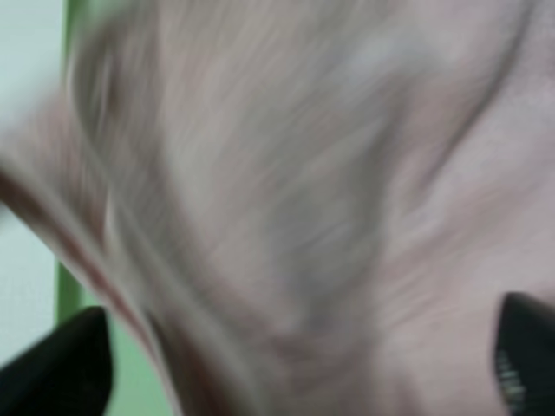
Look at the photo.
viewer distance to the spot at pixel [427, 95]: 22.6 cm.
closer one (the spot at pixel [64, 30], the spot at pixel [551, 234]): The spot at pixel [551, 234].
distance from camera to the spot at pixel [511, 78]: 21.9 cm.
estimated depth of the spot at pixel [492, 185]: 21.7 cm.
